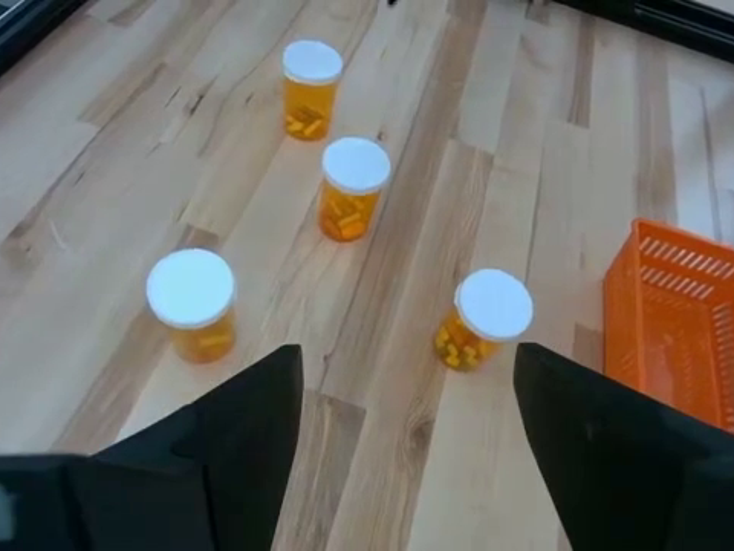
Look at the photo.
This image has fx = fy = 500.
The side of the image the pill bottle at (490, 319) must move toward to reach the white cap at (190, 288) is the left.
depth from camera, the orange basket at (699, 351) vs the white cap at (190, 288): farther
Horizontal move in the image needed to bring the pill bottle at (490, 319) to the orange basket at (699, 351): right.
